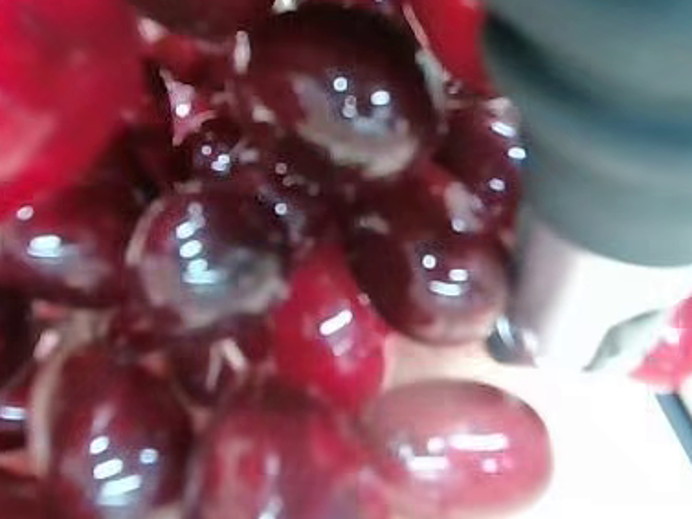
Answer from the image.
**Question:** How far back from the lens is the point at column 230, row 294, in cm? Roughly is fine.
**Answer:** 8 cm

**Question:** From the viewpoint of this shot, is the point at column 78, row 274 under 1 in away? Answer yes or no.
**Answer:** No

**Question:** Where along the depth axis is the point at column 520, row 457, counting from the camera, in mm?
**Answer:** 92 mm

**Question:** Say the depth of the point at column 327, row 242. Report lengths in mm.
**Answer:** 91 mm

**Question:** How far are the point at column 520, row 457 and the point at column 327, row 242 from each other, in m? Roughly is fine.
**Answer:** 0.05 m

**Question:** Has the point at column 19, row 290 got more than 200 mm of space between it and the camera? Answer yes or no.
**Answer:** No

